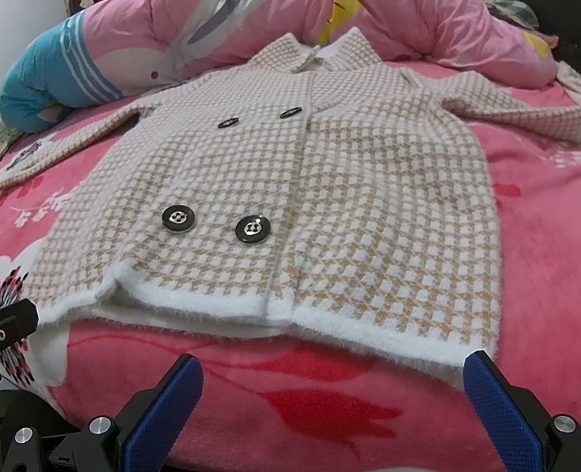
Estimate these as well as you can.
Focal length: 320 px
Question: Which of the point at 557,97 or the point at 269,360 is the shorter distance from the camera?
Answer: point at 269,360

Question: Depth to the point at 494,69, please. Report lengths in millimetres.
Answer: 504

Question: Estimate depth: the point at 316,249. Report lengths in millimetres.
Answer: 199

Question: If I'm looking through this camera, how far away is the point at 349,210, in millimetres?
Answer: 217

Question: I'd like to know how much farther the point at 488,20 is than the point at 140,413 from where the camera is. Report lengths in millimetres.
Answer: 397

